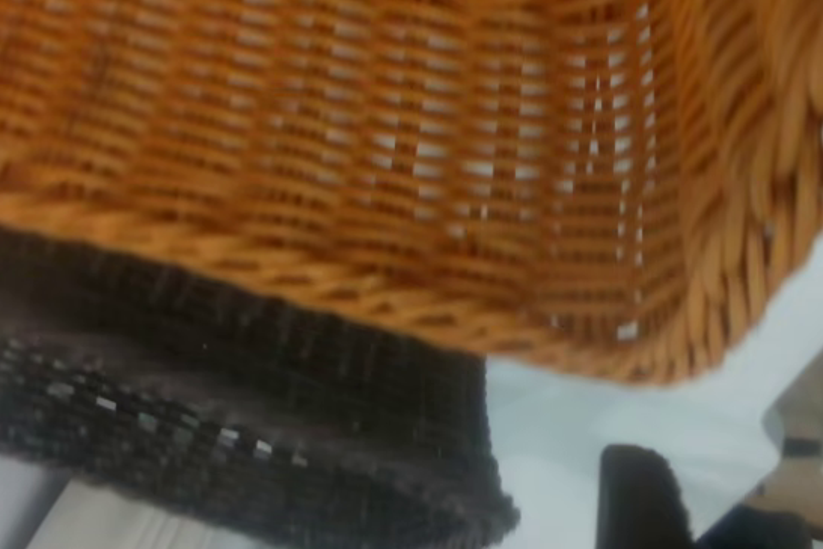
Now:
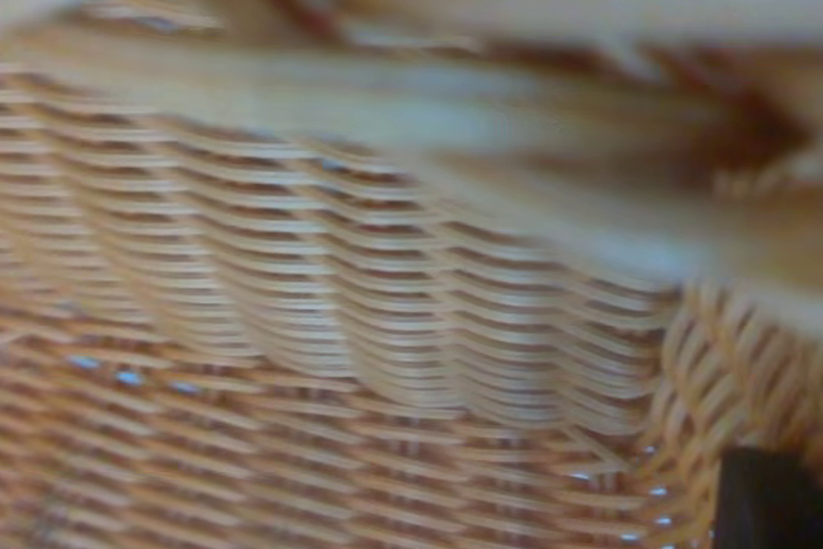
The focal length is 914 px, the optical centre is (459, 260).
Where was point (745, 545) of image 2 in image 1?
on the gripper
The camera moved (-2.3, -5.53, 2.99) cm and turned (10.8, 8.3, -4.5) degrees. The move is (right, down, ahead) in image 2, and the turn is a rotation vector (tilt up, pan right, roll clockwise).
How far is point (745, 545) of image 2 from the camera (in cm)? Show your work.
Match in image 1: it moves with the camera, so can't triangulate
Depth by eye ≈ 10.5 cm
